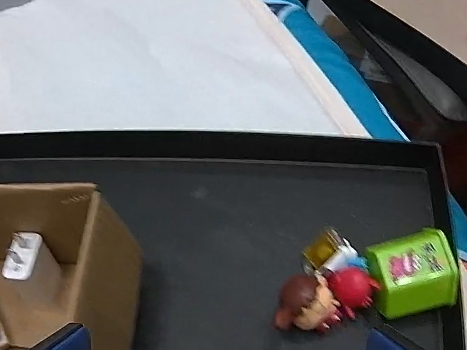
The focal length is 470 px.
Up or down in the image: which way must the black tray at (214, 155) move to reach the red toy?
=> Down.
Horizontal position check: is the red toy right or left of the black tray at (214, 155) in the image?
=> Right.
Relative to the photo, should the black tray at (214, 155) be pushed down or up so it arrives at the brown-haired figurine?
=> Down.
